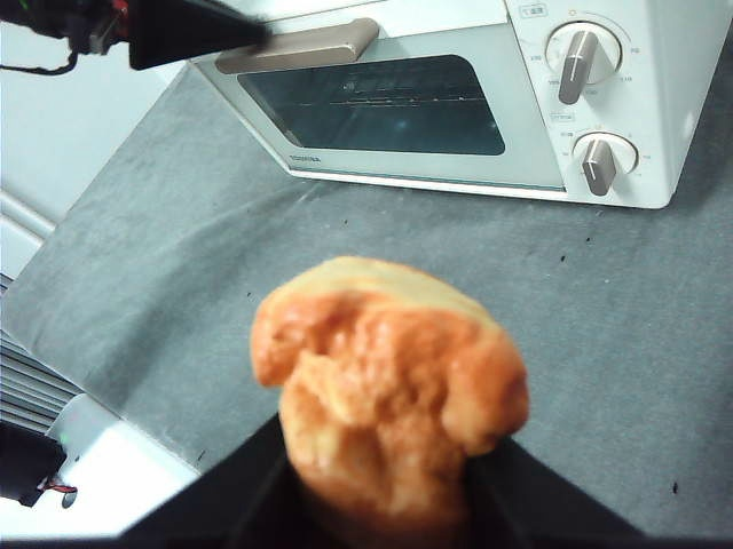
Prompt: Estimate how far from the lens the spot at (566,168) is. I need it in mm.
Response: 339mm or so.

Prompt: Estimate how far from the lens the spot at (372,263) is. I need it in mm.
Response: 106mm or so.

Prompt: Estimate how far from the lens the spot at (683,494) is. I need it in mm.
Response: 272mm or so.

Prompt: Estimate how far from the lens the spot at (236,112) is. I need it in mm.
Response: 476mm or so.

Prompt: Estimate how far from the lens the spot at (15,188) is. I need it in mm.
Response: 1324mm or so.

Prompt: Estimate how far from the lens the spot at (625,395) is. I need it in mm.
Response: 310mm or so.

